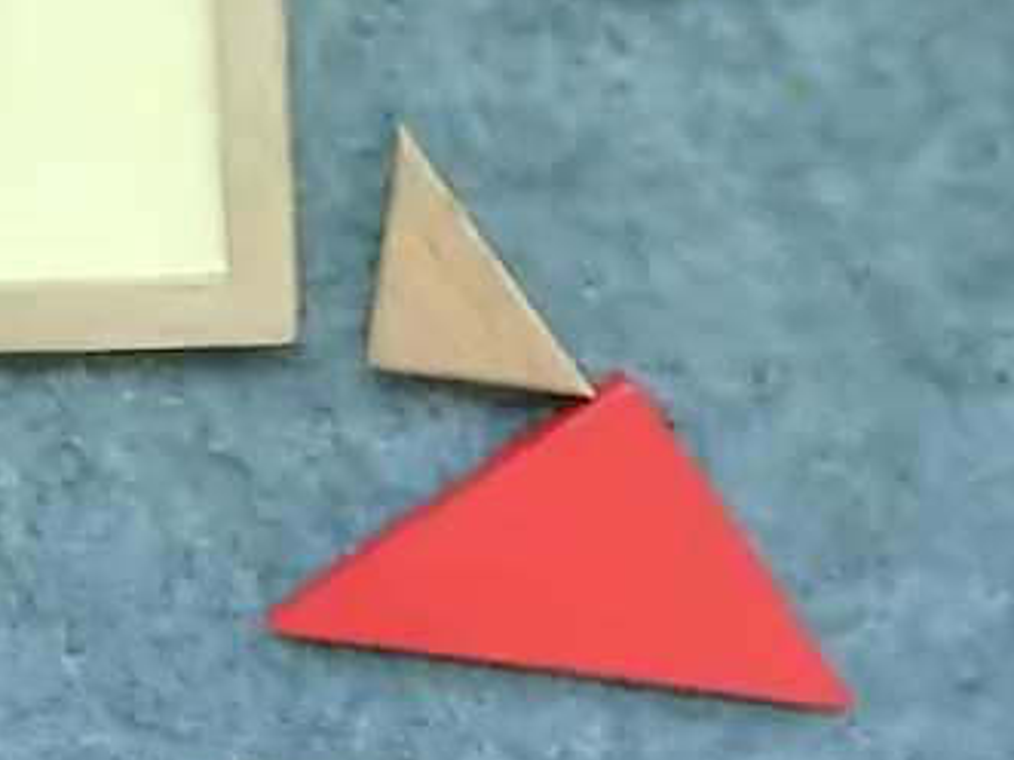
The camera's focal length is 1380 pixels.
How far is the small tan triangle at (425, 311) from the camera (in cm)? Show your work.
Physical span ≈ 2.3 cm
Edge pixels: (368, 352), (498, 260)
Span in the image = √((498 - 368)² + (352 - 260)²) = 159 px
Depth = focal length × physical span / span in the image = 1380 × 2.3 / 159 = 20.0 cm
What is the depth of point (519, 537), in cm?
21.2
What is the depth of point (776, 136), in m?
0.200
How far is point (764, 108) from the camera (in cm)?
19.9
